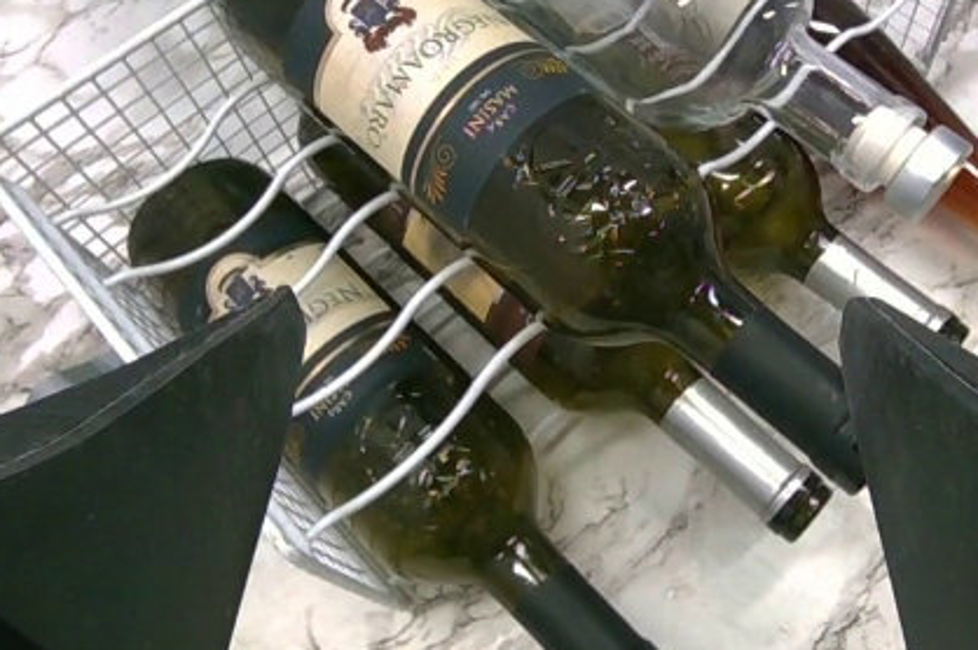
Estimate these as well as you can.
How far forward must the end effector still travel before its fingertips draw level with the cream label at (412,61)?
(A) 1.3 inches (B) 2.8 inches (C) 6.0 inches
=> (C)
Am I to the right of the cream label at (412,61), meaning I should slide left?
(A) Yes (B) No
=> (A)
